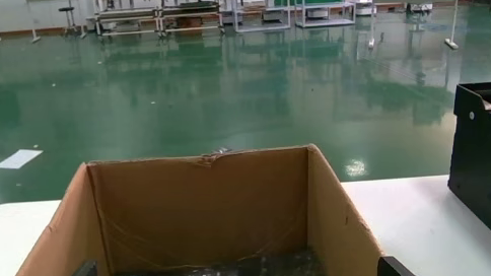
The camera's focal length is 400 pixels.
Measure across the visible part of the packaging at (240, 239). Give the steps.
Actual span ~ 24.9 cm
Edge pixels: (45, 228), (379, 247)
Span in the image = sqrt((379 - 45)**2 + (247 - 228)**2) = 335 px
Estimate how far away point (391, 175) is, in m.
2.08
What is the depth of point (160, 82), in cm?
403.0
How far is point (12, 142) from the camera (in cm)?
286.1
